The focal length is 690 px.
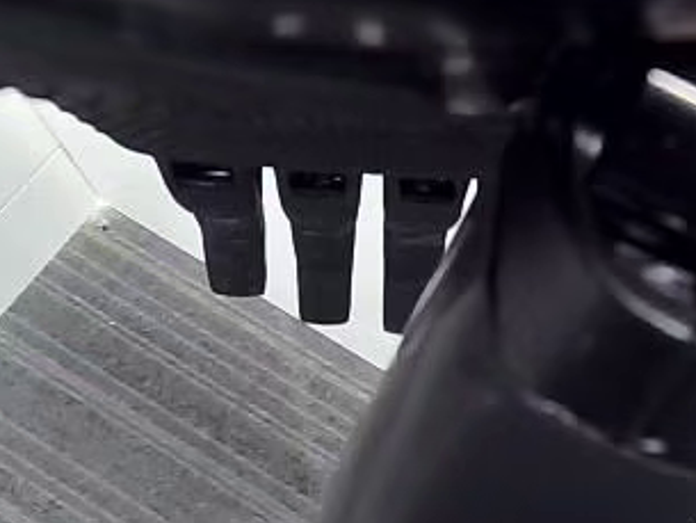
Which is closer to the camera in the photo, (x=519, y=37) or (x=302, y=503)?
(x=519, y=37)

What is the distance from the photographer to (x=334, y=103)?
0.220ft

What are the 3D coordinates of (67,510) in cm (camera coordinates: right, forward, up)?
(-27.4, 69.8, -24.6)

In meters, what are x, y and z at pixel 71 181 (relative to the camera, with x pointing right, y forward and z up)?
(-0.281, 0.761, 0.080)

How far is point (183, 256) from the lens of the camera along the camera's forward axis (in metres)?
0.792

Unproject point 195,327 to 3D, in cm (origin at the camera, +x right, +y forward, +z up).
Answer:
(-16.2, 76.2, -7.2)

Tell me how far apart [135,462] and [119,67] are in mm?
710

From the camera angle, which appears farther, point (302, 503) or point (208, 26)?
point (302, 503)

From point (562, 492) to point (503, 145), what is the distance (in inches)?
1.29

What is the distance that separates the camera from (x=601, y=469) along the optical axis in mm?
56

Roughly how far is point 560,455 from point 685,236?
21 millimetres

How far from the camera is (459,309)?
0.061 m

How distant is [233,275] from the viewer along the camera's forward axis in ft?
0.484

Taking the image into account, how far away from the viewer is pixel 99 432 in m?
0.726

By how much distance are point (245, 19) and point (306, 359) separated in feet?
2.290

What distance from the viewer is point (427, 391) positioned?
6.3cm

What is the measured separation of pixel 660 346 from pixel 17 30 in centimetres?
5.8

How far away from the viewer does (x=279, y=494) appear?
0.692m

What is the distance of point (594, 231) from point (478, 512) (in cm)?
2.8

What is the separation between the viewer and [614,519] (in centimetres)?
5.7
